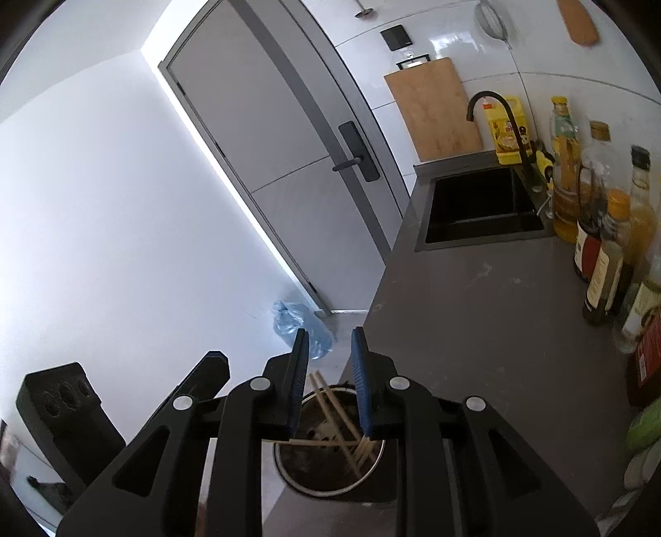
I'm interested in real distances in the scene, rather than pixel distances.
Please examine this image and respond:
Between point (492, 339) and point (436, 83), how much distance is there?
81.8 centimetres

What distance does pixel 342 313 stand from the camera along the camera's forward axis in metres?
1.910

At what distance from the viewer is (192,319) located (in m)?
1.199

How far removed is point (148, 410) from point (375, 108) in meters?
1.729

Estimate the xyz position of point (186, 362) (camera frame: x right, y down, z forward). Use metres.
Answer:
(-0.751, 0.465, 1.138)

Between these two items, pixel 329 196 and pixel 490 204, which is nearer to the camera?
pixel 490 204

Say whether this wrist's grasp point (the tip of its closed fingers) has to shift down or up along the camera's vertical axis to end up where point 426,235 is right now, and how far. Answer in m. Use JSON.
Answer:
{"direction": "up", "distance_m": 0.135}

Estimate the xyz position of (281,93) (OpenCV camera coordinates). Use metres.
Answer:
(-0.203, -0.800, 0.906)

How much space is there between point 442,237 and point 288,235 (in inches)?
42.53

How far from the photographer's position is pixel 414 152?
2.873ft

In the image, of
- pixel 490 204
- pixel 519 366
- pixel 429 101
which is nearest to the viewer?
pixel 519 366

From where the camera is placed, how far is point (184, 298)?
117.0cm

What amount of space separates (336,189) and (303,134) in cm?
31.5

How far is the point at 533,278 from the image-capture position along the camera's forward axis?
1.120 ft

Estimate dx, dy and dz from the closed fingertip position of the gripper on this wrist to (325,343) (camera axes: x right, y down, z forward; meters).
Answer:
(-0.015, 0.424, 1.532)

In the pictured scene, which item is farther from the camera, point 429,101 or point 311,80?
point 311,80

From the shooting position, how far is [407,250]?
0.594m

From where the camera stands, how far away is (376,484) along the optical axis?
0.473 feet

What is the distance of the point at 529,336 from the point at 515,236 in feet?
0.834

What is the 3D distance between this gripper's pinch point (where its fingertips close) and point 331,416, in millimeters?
119

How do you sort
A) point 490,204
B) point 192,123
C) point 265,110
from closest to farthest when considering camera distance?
point 490,204, point 265,110, point 192,123

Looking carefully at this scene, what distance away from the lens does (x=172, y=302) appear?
1117 mm

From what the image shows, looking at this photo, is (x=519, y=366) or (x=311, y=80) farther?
(x=311, y=80)

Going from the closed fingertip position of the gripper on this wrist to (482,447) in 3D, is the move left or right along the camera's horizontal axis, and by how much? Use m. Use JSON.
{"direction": "right", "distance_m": 0.040}

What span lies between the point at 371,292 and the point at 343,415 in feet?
4.698

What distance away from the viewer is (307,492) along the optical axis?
0.141 m

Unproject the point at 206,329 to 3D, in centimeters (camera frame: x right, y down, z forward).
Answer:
(-66.4, 30.5, 126.0)
